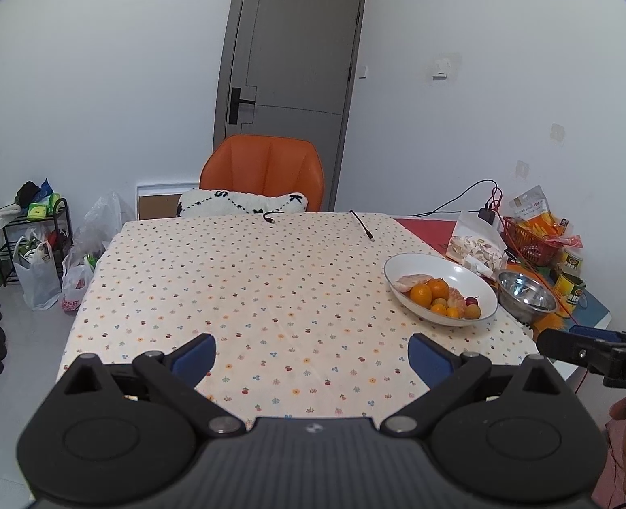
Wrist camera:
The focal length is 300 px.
Find the flowered tablecloth and give the pixel. Don't guess: give n/a if it isn't shown.
(252, 286)

Tell me how far into the scene the white bowl at (414, 264) sits, measured from the camera. Don't guess: give n/a if it isn't shown.
53.5 centimeters.

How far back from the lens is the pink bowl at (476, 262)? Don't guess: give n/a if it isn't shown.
n/a

Estimate the distance from the camera to the spot at pixel (387, 388).
30.4 centimeters.

please estimate depth for the orange chair
Don't guess: give n/a if it isn't shown.
113.7 centimeters.

